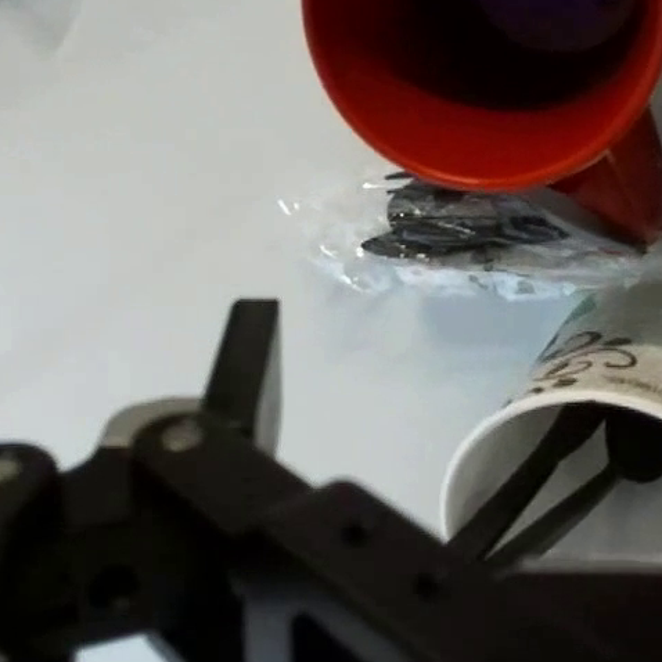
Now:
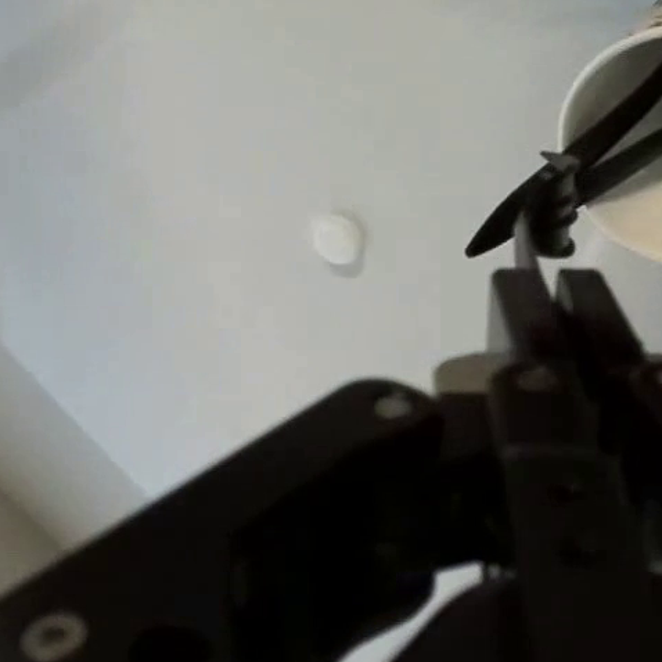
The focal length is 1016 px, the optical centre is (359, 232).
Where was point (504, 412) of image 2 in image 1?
on the gripper
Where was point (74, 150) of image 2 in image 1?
out of view
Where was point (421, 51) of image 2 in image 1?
[305, 412]
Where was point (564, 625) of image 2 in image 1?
on the gripper
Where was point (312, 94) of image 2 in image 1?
hidden
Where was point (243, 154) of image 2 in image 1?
hidden
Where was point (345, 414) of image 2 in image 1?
on the gripper
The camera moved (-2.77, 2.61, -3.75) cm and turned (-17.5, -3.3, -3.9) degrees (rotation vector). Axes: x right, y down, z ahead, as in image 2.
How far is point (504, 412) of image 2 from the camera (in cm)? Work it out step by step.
Same point in image 1: it moves with the camera, so can't triangulate
Depth ~ 12.1 cm
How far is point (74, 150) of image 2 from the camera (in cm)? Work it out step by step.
Same point in image 1: out of view, so can't triangulate
Depth ~ 62.3 cm
